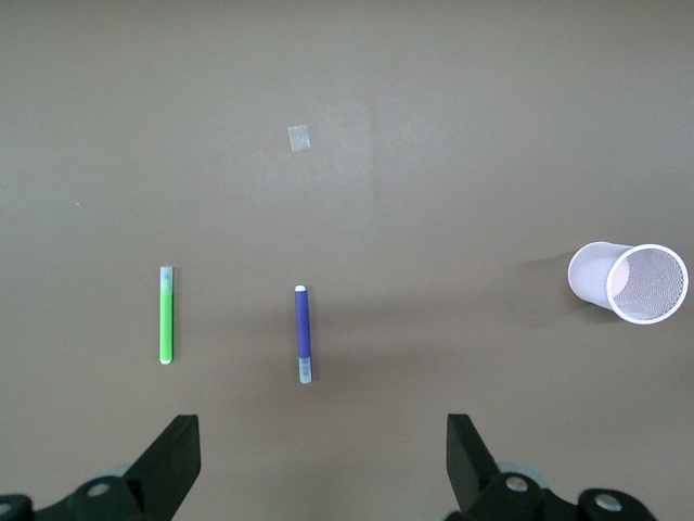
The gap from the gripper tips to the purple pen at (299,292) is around 39.9 cm.
